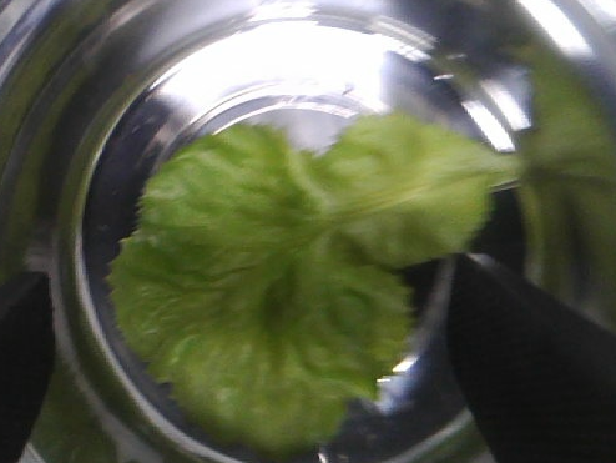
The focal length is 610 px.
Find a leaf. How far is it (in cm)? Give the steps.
Pixel: (259, 296)
Endpoints: (187, 413), (369, 116)
Size in the image = √((369 - 187)² + (413 - 116)²) = 348 px
Actual size ≈ 13.3 cm
Depth = focal length · actual size / size in the image = 610 · 13.3 / 348 = 23.3 cm
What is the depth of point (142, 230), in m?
0.254
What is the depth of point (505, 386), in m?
0.099
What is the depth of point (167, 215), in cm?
25.1
